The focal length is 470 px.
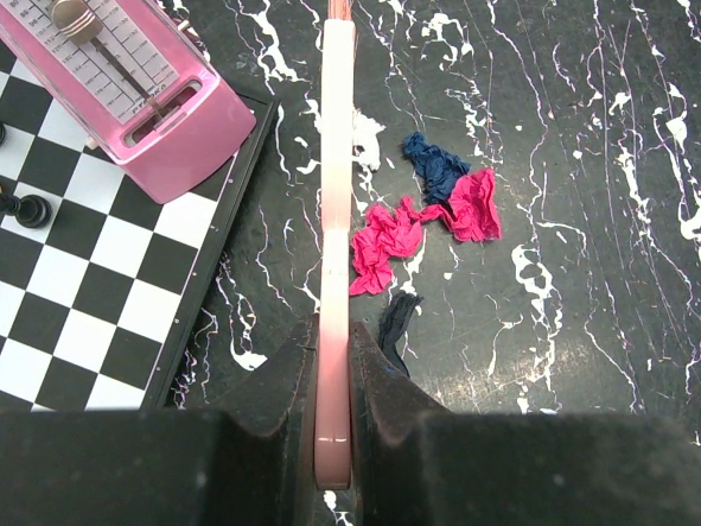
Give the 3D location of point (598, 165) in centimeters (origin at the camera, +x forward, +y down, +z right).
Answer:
(35.8, -7.4, 18.9)

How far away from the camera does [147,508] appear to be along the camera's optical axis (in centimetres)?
2.9

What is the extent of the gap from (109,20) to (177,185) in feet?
0.406

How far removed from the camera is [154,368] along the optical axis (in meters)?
0.320

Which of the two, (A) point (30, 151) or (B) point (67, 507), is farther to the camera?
(A) point (30, 151)

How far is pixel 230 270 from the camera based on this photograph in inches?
13.68

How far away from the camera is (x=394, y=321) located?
0.339m

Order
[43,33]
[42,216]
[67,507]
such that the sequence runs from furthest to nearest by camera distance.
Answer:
[42,216]
[43,33]
[67,507]

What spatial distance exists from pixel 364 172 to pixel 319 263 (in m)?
0.076

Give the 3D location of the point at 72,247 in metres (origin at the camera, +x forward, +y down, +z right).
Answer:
(0.325, -0.011, -0.198)

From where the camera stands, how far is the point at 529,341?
34.6 centimetres

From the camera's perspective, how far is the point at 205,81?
0.886 feet

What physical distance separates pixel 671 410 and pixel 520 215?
183mm

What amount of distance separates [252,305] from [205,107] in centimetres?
14.4

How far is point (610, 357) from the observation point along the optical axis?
34.6 centimetres

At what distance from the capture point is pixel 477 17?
0.366 meters

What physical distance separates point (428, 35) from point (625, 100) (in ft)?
0.525

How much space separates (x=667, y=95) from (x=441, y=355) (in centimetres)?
26.6

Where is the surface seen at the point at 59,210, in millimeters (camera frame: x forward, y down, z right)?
(327, -38, -209)

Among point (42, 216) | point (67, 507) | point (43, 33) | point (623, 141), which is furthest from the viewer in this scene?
point (623, 141)

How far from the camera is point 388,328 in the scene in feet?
1.119

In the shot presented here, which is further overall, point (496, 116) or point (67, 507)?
point (496, 116)

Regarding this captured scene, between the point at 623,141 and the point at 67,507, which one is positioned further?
the point at 623,141
